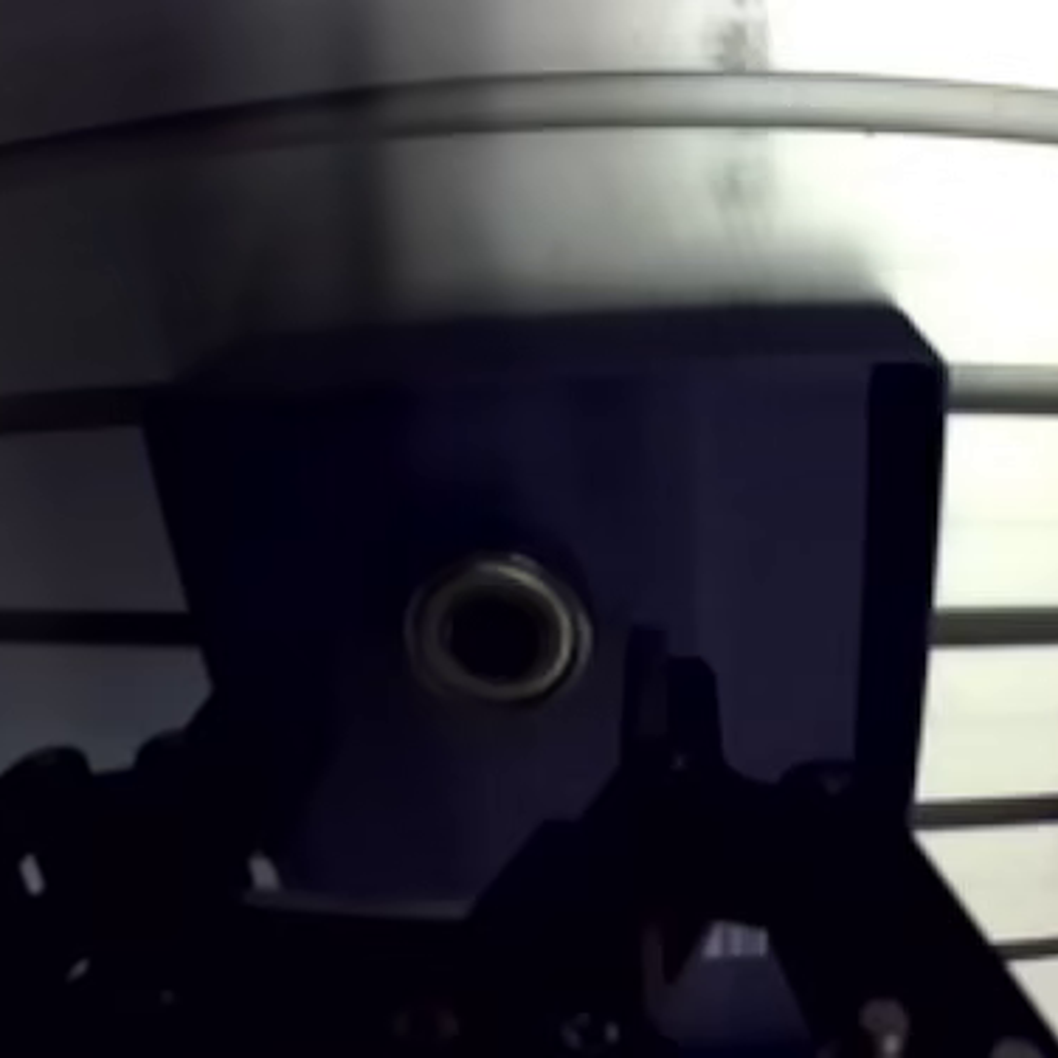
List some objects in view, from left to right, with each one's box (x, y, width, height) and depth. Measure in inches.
blue square block: [146, 304, 799, 599]; 7.4 in
metal ring: [405, 554, 186, 152]; 7.4 in

